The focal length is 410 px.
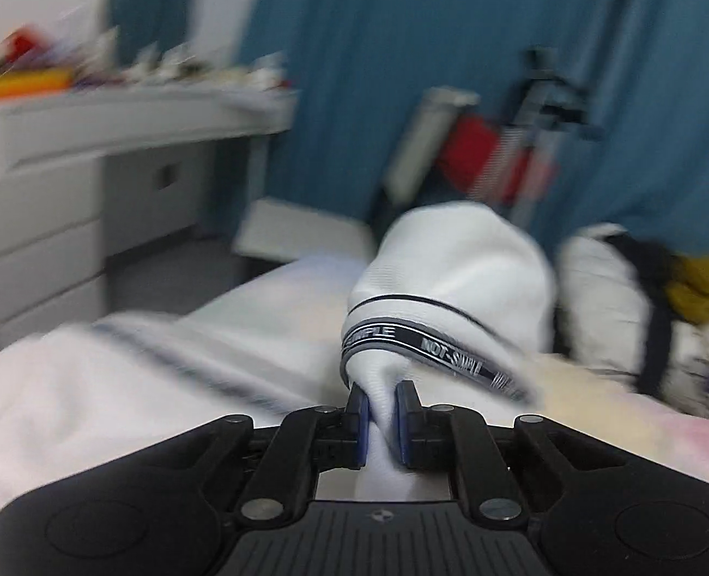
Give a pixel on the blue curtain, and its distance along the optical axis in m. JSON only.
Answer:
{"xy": [488, 23], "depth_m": 1.205}

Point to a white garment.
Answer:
(455, 268)

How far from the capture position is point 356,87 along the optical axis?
1.52 m

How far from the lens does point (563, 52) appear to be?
3.723 feet

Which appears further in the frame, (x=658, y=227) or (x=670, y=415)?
(x=658, y=227)

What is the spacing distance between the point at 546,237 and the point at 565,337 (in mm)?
578

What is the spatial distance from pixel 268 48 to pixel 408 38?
2.147ft

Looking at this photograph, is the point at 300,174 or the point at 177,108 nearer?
the point at 177,108

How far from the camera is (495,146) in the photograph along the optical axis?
121.8cm

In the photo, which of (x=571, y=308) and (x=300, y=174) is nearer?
(x=571, y=308)

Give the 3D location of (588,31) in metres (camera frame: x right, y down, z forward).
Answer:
(0.813, -0.923, 1.059)

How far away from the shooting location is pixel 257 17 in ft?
5.07

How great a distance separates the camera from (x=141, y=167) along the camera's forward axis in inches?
60.49

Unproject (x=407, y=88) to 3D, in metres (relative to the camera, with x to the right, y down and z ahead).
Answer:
(0.197, -0.773, 1.433)

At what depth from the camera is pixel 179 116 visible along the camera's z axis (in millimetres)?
1103

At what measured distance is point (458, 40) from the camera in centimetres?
127.9

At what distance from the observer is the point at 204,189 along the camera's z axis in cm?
195.1

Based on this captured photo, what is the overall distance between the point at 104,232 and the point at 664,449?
1.90 meters

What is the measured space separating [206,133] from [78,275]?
621 mm
